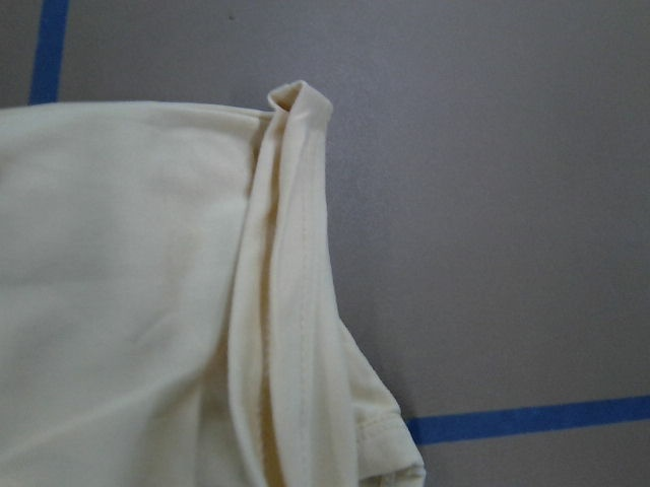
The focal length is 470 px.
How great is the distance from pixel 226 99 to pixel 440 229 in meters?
0.110

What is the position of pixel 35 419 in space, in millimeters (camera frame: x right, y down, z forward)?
(-88, 54, 141)

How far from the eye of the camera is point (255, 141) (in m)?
0.191

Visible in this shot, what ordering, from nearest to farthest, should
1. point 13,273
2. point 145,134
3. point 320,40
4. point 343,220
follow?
point 13,273, point 145,134, point 343,220, point 320,40

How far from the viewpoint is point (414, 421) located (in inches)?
7.13

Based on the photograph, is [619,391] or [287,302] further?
[619,391]

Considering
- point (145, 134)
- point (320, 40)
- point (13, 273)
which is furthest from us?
point (320, 40)

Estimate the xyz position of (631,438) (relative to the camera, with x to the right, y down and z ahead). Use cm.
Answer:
(13.1, 8.5, 20.1)

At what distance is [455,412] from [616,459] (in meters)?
0.076

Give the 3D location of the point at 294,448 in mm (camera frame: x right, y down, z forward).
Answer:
(-11, 69, 155)

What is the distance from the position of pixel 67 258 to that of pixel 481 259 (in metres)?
0.165

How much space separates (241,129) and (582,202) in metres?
0.170

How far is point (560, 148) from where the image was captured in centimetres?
24.1

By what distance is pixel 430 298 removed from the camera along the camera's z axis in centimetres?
19.8

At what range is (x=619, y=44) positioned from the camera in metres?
0.277

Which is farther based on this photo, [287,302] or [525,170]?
[525,170]

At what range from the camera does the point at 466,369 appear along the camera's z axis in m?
0.193

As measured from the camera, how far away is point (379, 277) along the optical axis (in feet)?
0.643

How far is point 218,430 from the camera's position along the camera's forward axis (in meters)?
0.156

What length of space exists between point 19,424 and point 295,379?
8.4 centimetres

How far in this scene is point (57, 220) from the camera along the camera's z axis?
0.520 feet

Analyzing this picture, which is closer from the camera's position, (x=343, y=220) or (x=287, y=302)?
(x=287, y=302)
